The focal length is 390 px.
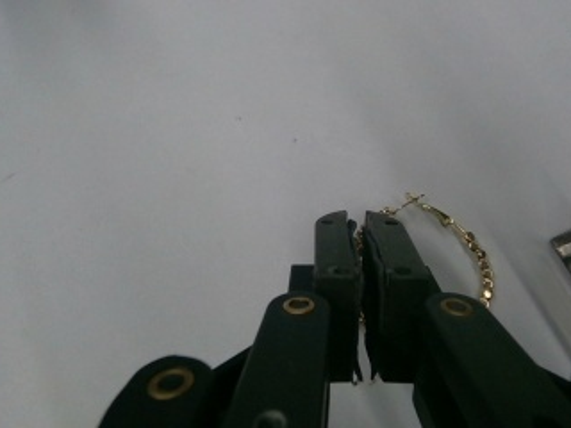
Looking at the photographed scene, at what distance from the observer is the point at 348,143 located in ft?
0.420

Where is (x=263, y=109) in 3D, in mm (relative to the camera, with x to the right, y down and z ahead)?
(-7, -37, 138)

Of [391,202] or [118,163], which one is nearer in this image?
[391,202]

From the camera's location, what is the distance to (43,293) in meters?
0.137

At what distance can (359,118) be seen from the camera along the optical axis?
5.11 inches

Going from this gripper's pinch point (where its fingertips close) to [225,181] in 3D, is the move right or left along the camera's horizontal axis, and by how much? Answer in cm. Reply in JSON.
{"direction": "left", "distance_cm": 3.8}

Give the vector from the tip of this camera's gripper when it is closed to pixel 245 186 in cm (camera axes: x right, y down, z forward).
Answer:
(-3.1, -1.6, 2.1)

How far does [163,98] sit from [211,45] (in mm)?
27

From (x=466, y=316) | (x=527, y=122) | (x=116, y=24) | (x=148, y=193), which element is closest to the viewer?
(x=466, y=316)

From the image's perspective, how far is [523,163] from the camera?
0.378ft

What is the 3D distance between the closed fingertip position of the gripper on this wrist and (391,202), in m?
0.021

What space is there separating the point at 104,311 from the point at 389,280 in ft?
0.329

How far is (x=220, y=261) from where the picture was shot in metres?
0.127

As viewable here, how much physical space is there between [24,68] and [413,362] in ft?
0.593

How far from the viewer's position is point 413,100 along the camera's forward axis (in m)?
0.128

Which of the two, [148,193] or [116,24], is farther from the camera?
[116,24]

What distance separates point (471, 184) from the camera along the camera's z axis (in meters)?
0.117

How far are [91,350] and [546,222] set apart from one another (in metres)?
0.146

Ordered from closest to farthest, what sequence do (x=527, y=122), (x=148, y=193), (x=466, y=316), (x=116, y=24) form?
(x=466, y=316) → (x=527, y=122) → (x=148, y=193) → (x=116, y=24)

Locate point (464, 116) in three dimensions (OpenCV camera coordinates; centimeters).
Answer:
(5.9, -3.2, 12.3)

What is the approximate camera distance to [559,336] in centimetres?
10.2

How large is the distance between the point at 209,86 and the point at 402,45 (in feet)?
0.232

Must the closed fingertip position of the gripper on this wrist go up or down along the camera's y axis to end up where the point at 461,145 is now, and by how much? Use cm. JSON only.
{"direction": "up", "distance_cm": 2.9}

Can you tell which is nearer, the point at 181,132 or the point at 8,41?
the point at 181,132

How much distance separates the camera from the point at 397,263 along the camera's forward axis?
0.075 metres

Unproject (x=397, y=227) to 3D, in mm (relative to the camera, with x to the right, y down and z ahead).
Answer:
(27, 3, 90)

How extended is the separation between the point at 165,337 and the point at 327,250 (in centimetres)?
6.9
